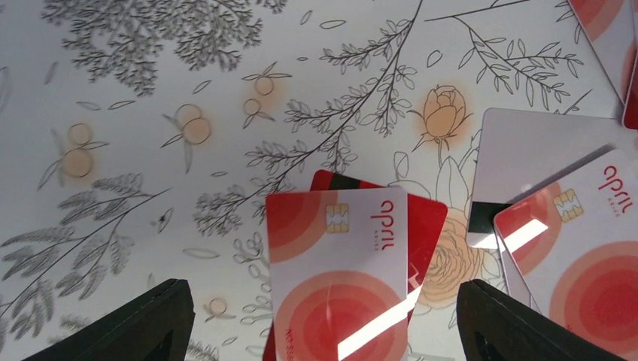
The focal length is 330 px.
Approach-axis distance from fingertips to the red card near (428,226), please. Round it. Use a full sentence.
Counting only the direction the gripper points, the red card near (428,226) is ahead of the jaw tips by 4 cm.

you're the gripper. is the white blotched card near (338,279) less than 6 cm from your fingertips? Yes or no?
Yes

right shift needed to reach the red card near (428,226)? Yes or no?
Yes

